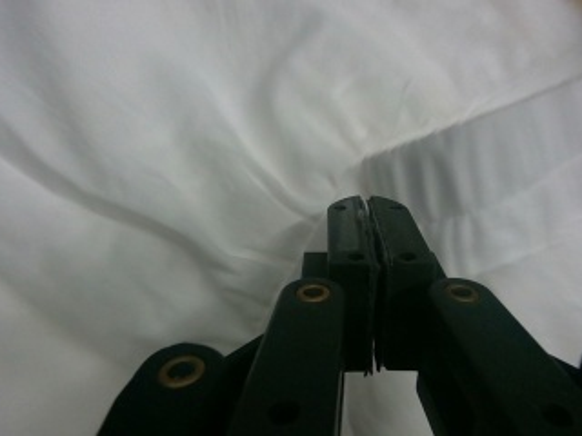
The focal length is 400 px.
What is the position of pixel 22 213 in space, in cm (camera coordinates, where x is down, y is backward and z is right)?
(-0.2, -14.8, -9.4)

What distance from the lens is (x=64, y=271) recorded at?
0.139 meters

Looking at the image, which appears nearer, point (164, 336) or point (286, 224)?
point (164, 336)

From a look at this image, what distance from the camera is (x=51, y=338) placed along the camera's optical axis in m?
0.131

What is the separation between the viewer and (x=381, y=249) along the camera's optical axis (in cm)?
8.5

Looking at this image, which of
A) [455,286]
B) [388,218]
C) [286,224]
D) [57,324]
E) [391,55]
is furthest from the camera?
[391,55]

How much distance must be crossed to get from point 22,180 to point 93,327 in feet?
0.222

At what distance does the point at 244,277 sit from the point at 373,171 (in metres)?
0.083

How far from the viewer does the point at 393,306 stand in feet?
0.255

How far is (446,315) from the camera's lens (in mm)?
65

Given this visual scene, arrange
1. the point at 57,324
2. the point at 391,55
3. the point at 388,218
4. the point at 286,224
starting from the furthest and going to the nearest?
the point at 391,55
the point at 286,224
the point at 57,324
the point at 388,218

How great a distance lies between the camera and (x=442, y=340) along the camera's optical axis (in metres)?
0.066

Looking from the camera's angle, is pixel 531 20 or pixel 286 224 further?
pixel 531 20

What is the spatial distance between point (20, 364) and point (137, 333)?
0.104 feet

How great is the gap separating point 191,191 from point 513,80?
0.647 ft

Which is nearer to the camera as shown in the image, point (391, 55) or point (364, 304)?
point (364, 304)

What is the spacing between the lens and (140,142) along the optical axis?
0.570ft

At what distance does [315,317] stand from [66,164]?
0.450 ft

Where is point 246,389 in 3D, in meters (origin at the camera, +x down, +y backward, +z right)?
(0.023, -0.053, -0.006)

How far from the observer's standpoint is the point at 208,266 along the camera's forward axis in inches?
6.20

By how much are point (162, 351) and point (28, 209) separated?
115mm

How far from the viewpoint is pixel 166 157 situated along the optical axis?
17.6 cm

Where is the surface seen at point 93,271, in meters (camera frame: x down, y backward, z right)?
(0.019, -0.143, -0.068)
